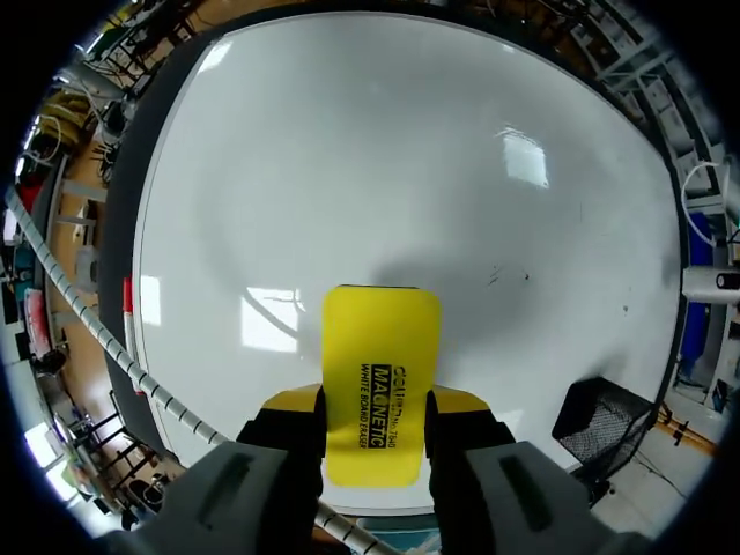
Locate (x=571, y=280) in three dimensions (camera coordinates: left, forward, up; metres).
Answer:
(-0.181, 0.172, 0.003)

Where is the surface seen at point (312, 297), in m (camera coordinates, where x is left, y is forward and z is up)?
(0.044, 0.166, -0.010)

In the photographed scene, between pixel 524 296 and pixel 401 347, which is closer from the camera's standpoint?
pixel 401 347

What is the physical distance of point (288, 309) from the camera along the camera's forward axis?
0.546 ft

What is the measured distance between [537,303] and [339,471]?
188 millimetres

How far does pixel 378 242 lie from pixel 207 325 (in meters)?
0.15

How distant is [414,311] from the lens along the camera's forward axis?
3.65 inches

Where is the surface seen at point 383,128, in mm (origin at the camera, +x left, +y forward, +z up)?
(-6, 162, 119)

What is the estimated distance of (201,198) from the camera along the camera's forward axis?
159 mm

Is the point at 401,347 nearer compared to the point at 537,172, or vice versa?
the point at 401,347

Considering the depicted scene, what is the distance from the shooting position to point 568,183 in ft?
0.55

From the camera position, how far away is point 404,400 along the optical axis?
0.298 feet

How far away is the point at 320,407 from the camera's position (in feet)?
0.28

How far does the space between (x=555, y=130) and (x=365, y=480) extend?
329 mm

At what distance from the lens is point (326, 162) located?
16.2cm

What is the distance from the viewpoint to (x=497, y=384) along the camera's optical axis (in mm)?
174

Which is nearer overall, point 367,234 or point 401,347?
point 401,347

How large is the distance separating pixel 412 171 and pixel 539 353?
0.19 meters

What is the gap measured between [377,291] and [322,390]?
0.155ft

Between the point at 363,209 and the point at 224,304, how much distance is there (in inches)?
5.09

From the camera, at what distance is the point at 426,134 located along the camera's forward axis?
6.41 inches
